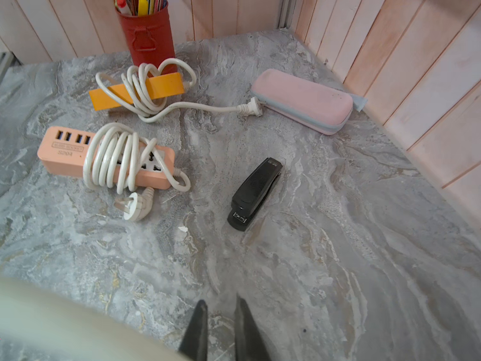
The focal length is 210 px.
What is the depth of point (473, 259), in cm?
26.2
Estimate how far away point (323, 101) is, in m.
0.360
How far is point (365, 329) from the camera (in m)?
0.226
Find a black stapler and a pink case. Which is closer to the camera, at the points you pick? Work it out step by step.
Black stapler: at (255, 193), depth ≈ 26.3 cm
Pink case: at (300, 97), depth ≈ 37.1 cm
Depths: 26.3 < 37.1
Closer: black stapler
